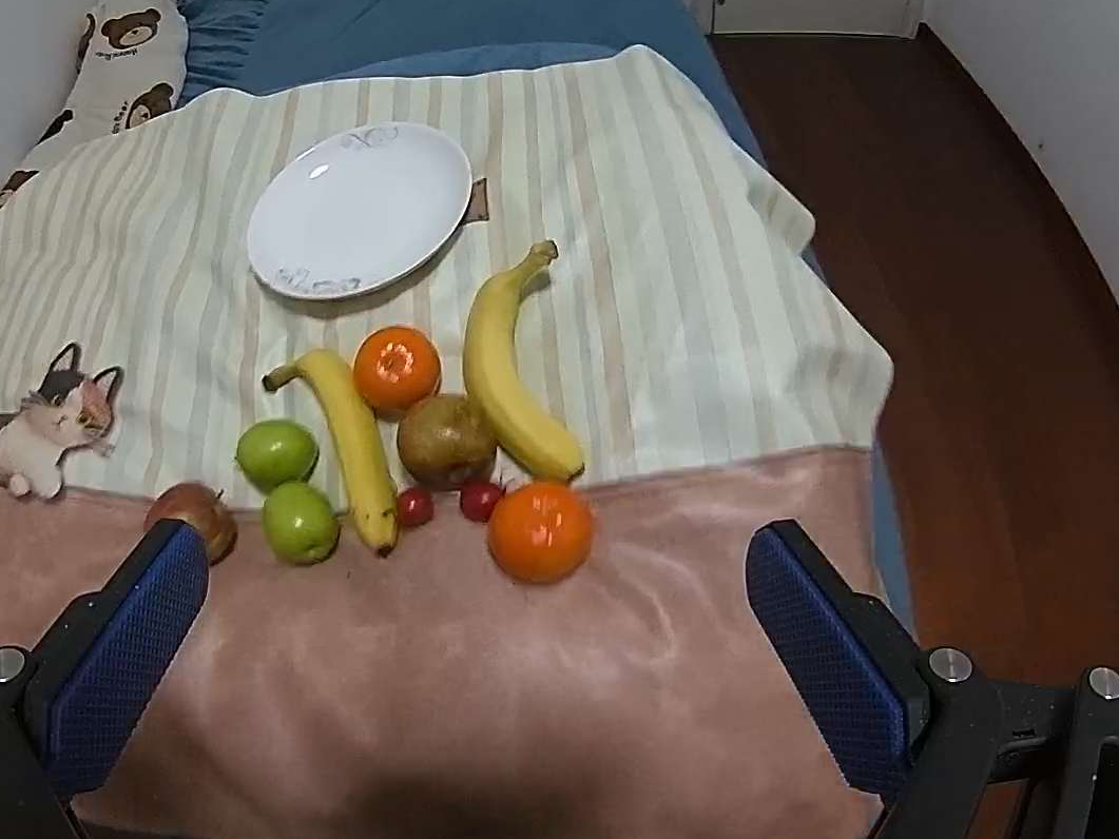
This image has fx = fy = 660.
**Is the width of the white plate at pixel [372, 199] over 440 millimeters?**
no

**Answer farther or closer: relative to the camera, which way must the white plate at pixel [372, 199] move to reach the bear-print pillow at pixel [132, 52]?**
farther

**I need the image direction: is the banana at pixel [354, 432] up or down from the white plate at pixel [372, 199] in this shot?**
down

